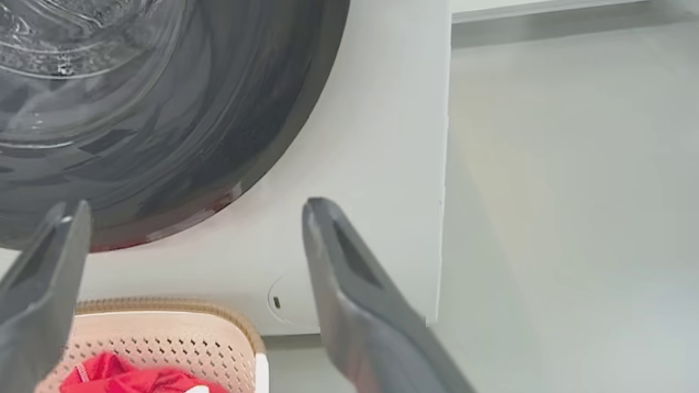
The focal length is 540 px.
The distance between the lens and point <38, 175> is 38.2 cm.
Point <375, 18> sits 36.1 cm from the camera.
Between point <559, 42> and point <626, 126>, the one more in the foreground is point <626, 126>.
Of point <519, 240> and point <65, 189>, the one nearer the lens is point <65, 189>.
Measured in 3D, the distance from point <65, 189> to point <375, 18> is 25.8 cm.
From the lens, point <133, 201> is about 39.7 cm away.
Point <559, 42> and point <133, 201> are 89.7 cm apart.
